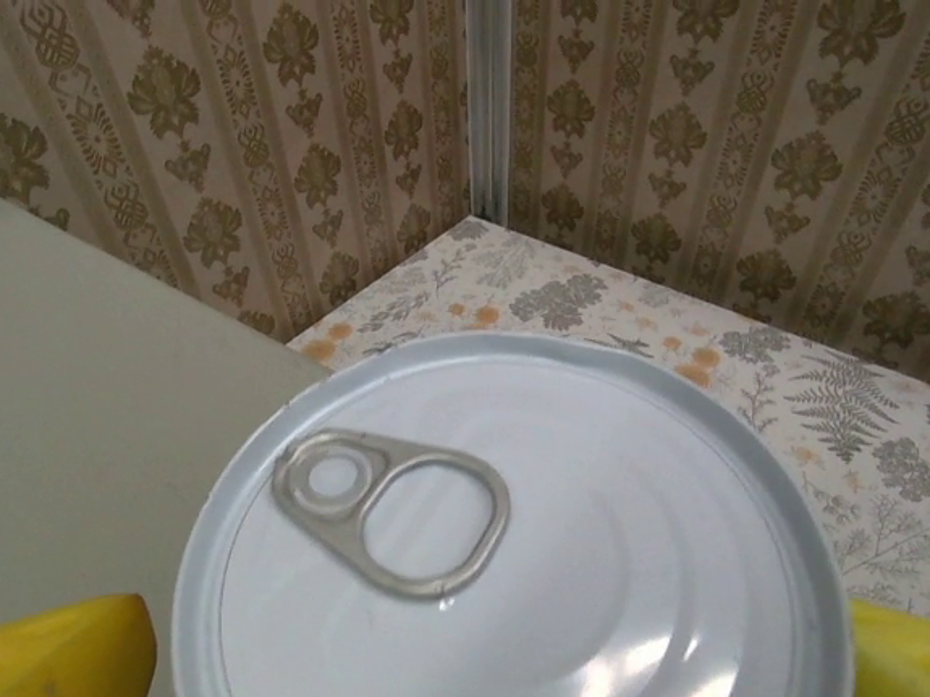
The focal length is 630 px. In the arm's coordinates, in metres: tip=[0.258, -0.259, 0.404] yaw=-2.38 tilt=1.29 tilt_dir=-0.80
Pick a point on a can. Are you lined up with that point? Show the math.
Can: at (498, 553)
Spot straight below the gripper: (446, 619)
Offset right in the picture ≈ 0.007 m
Offset up in the picture ≈ -0.003 m
Picture right, in the arm's axes = (cos(yaw), sin(yaw)) = (cos(-2.38), sin(-2.38)) = (-0.724, -0.690)
Picture up, in the arm's axes = (-sin(yaw), cos(yaw)) = (0.690, -0.724)
Move = offset right × picture right + offset up × picture up = 0.007 × (-0.724, -0.690) + (-0.003) × (0.690, -0.724) = (-0.007, -0.003) m
Target = tip + move = (0.258, -0.259) + (-0.007, -0.003) = (0.251, -0.262) m
Distance to move = √((-0.007)² + (-0.003)²) = 0.008 m
Lined up (within 0.02 m)? 0.008 < 0.02, so yes
